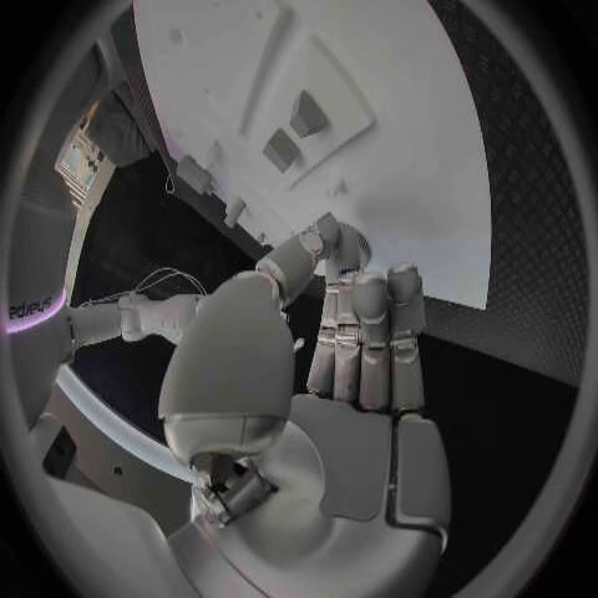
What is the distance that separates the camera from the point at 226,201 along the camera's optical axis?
305mm

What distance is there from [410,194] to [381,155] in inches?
1.21

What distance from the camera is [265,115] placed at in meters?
0.096

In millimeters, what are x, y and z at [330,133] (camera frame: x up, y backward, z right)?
(82, -86, 18)

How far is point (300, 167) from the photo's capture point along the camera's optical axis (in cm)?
12.5

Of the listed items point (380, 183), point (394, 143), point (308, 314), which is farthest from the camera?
point (308, 314)

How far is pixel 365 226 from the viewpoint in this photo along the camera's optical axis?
6.05 inches

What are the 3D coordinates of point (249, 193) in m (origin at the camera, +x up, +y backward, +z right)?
(0.116, -0.212, -0.072)

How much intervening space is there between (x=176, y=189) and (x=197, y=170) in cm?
36.6

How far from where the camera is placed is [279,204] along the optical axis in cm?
20.5

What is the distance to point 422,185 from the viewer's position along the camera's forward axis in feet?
0.274

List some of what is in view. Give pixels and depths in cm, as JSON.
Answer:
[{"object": "board", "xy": [399, 125], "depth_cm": 6.4}]

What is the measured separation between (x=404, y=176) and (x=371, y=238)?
0.076 meters

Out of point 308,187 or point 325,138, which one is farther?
point 308,187

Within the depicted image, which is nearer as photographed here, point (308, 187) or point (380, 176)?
point (380, 176)

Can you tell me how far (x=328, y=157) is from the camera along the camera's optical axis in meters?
0.111

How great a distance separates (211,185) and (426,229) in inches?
13.53

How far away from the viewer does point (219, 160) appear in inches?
7.27
